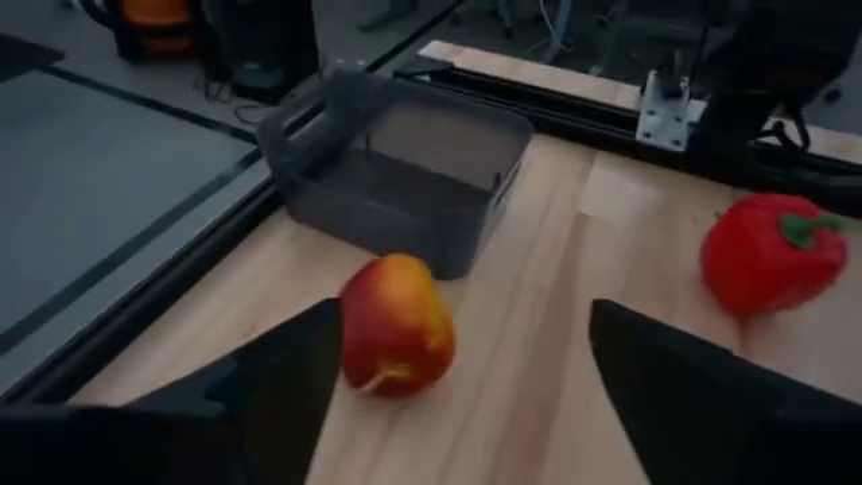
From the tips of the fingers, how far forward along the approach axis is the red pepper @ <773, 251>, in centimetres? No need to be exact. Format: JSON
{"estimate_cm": 17}
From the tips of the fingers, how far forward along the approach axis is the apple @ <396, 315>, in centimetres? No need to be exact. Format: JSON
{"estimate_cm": 9}
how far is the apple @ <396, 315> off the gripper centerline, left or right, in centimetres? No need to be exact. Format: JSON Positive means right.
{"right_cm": -3}
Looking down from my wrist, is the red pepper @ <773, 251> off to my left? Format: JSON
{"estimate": false}
